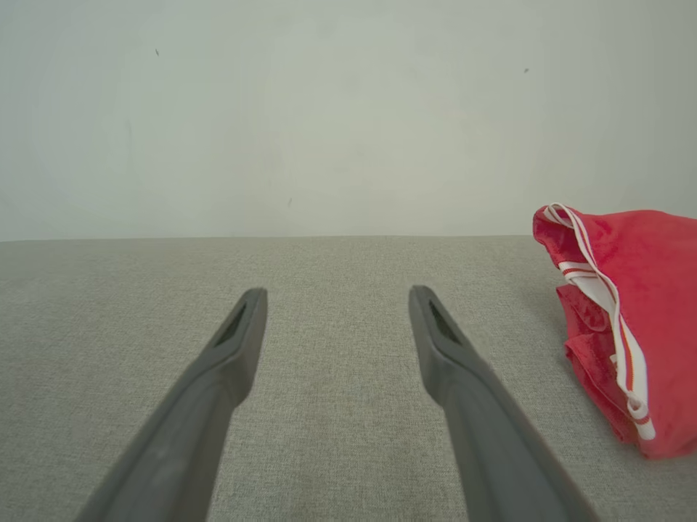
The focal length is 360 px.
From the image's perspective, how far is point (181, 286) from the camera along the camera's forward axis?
0.358 meters

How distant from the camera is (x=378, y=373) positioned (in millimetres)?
246

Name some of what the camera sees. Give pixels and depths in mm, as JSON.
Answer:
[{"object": "garment", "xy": [677, 327], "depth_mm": 204}]

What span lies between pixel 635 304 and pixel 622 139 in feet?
1.648

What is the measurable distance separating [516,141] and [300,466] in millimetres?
592

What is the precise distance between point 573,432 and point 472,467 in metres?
0.186

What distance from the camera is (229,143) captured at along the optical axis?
0.623 metres

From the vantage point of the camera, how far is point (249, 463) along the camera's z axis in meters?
0.194

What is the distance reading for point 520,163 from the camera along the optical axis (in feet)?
1.997

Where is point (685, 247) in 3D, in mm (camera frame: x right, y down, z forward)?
(235, -10, 242)

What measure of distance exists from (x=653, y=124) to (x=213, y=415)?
75.9 cm

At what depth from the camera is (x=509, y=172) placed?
0.616 m

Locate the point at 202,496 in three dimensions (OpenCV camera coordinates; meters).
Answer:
(-0.028, 0.045, 0.064)

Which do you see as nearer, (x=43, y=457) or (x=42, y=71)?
(x=43, y=457)

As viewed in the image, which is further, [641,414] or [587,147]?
[587,147]

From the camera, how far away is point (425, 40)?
545mm

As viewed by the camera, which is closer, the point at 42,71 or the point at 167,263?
the point at 167,263

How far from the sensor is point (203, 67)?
1.891ft
